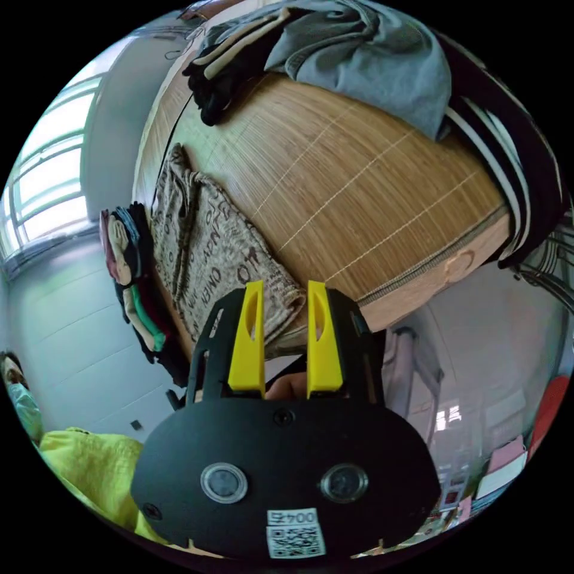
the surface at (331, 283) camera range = 23.1 cm.
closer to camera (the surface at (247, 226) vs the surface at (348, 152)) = The surface at (348, 152).
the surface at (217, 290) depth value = 42.6 cm.
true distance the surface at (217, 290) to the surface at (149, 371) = 230.6 cm.
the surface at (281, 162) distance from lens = 21.6 cm.
